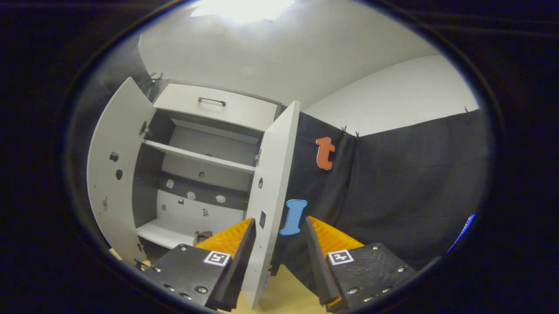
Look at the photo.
Operator: I'd like the distance from the camera to the surface at x=356, y=157. In centimetres, please.
Robot: 106.9
Operator: How far into the scene is the surface at x=363, y=79, counting from the camera in centimetres?
Robot: 171.1
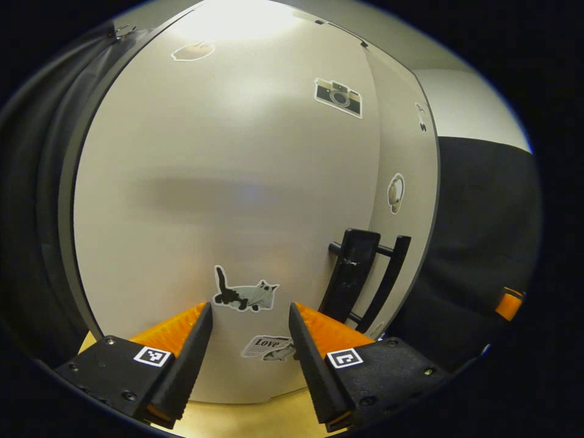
Operator: I'd like the distance from the camera to the surface at x=191, y=90. In centimetres, please.
Robot: 9.3
Operator: How far into the scene is the surface at x=117, y=131, counting from the camera in centimetres?
Robot: 7.8
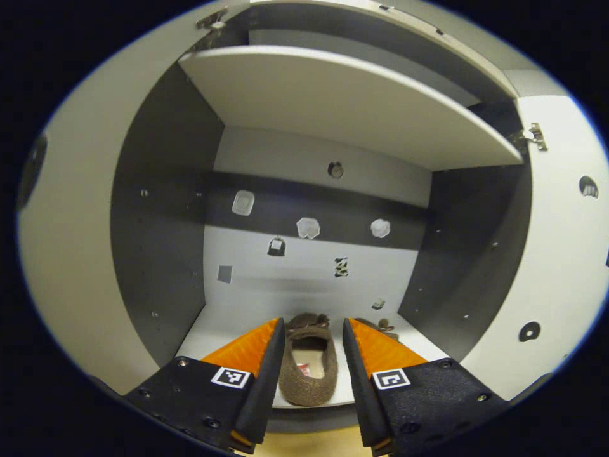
Operator: I'd like the distance from the camera to the surface at x=388, y=219. In centimetres, please.
Robot: 41.1
Operator: How far into the scene is the surface at x=177, y=258, counting from the camera in centimetres?
Robot: 25.9
